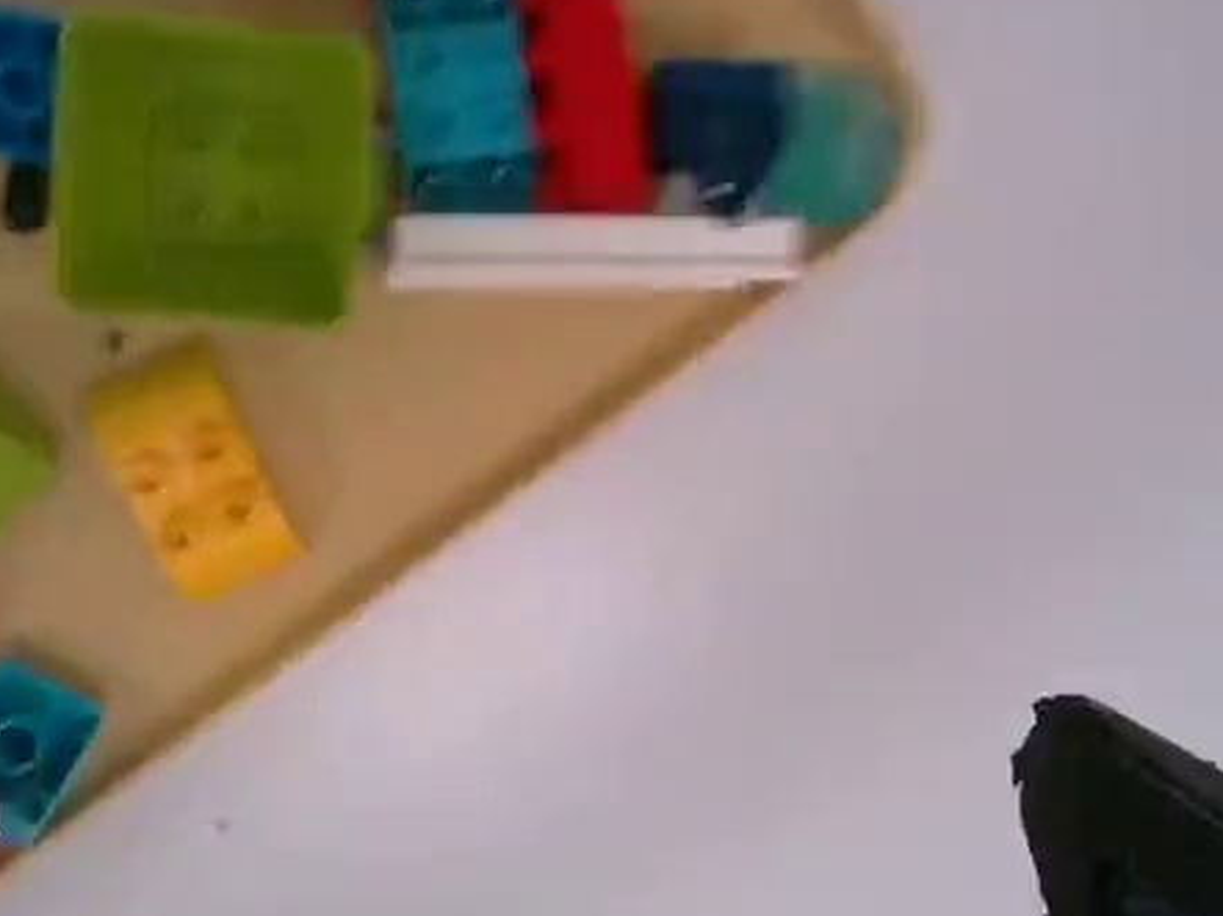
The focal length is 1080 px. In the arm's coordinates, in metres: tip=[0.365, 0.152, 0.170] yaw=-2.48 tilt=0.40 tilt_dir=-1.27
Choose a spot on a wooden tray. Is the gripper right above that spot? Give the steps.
Wooden tray: at (421, 419)
Going straight down, the gripper lands at: (392, 435)
Gap right in the picture ≈ 0.008 m
Gap up in the picture ≈ 0.004 m
Picture right, in the arm's axes = (cos(yaw), sin(yaw)) = (cos(-2.48), sin(-2.48)) = (-0.789, -0.614)
Picture up, in the arm's axes = (-sin(yaw), cos(yaw)) = (0.614, -0.789)
Move = gap right × picture right + gap up × picture up = 0.008 × (-0.789, -0.614) + 0.004 × (0.614, -0.789) = (-0.004, -0.008) m
Goal = tip + move = (0.365, 0.152) + (-0.004, -0.008) = (0.361, 0.144) m
Length of the move = √((-0.004)² + (-0.008)²) = 0.009 m
Lined up (within 0.02 m)? 0.009 < 0.02, so yes
